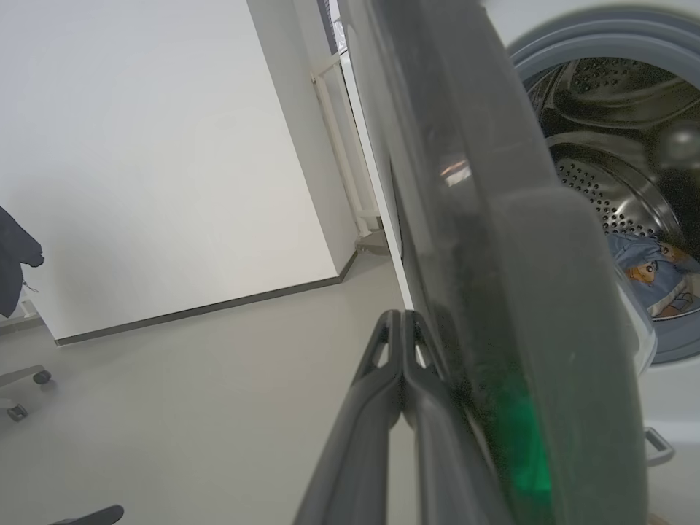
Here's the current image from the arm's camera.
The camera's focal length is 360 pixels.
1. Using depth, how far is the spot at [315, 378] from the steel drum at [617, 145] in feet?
2.9 feet
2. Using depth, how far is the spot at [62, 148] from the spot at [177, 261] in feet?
2.4 feet
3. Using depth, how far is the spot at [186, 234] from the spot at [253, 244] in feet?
1.0 feet
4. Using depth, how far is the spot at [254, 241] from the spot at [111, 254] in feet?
2.5 feet
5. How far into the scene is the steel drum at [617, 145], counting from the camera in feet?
1.7 feet
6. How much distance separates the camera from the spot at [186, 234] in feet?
6.0 feet
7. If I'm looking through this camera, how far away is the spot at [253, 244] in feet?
6.0 feet
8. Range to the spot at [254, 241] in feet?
6.0 feet
